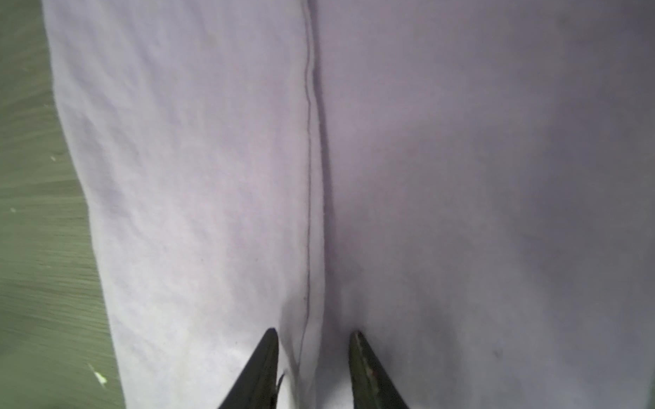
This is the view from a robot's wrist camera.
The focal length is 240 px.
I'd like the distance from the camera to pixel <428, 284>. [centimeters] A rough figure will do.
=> 9 cm from the camera.
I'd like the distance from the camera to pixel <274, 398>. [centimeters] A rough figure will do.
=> 8 cm from the camera.
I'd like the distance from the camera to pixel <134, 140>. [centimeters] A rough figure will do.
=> 11 cm from the camera.
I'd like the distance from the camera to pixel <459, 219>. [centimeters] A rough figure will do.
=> 8 cm from the camera.
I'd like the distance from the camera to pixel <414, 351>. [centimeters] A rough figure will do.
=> 9 cm from the camera.
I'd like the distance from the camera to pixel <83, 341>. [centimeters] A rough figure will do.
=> 16 cm from the camera.
